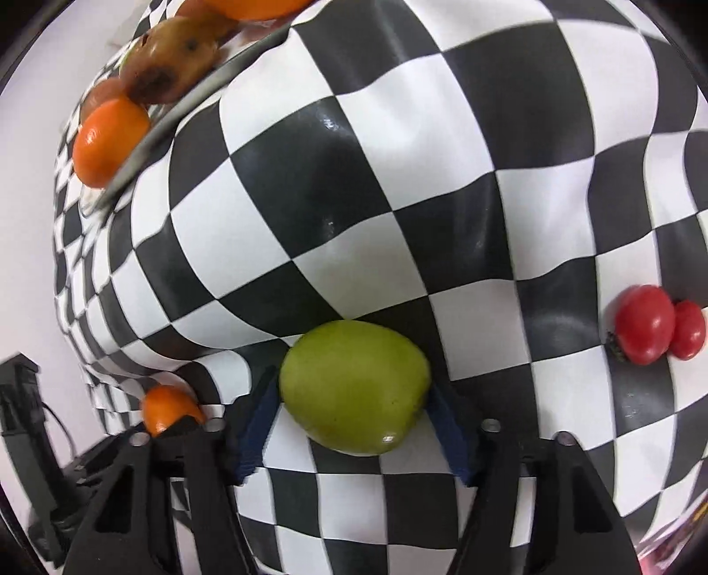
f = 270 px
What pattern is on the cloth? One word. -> Checkered
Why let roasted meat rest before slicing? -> Resting helps the meat keep more of its juices when it is cut.
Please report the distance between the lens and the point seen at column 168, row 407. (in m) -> 0.150
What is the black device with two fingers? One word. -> Gripper
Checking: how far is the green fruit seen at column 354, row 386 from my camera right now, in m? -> 0.094
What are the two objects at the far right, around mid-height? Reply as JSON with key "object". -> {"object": "small round red fruits or vegetables"}
